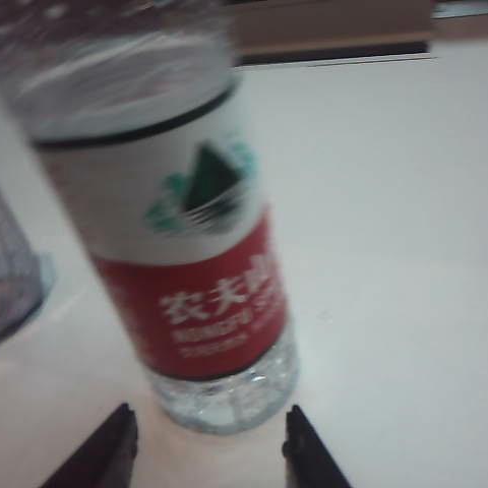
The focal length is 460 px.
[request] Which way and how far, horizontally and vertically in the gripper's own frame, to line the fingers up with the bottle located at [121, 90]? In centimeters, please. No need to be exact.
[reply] left: 2 centimeters, then up: 6 centimeters
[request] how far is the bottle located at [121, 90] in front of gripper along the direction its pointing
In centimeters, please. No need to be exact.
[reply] around 4 centimeters
